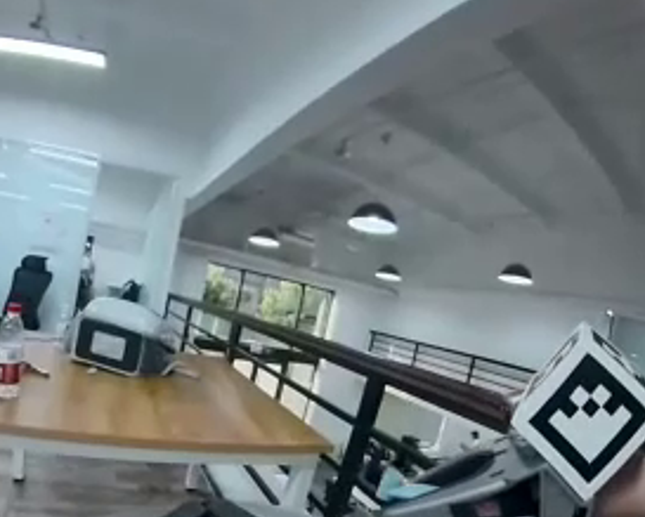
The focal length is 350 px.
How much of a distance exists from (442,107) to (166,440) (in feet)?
14.166

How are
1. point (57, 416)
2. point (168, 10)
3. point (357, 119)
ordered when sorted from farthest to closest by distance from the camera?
point (357, 119) → point (168, 10) → point (57, 416)

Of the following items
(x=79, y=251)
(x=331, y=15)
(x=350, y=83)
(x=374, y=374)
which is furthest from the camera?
(x=79, y=251)

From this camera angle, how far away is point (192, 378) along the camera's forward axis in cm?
121.0

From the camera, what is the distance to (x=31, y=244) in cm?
305.4

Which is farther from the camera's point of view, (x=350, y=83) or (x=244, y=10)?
(x=244, y=10)

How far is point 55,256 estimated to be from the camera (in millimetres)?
3204

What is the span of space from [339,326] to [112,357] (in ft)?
24.463

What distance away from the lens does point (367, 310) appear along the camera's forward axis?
875.8 cm

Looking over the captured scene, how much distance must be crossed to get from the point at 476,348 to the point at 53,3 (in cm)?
823.8

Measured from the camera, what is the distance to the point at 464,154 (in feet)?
16.064

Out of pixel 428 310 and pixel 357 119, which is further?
pixel 428 310

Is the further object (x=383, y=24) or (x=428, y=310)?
(x=428, y=310)

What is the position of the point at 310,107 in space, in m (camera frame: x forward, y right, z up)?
(1.961, -0.037, 0.822)

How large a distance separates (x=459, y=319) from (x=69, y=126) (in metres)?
7.521

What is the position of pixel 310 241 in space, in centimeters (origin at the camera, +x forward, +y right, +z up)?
(737.7, -22.7, 33.6)

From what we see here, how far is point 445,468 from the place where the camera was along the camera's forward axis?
27.5cm

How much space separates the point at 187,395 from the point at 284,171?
5548 millimetres

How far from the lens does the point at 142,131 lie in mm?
3814

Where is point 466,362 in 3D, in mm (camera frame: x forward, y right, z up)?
(7099, 2926, -1954)

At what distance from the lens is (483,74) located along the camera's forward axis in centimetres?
331.4

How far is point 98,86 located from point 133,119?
588 mm

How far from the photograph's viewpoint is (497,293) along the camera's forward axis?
7.017m
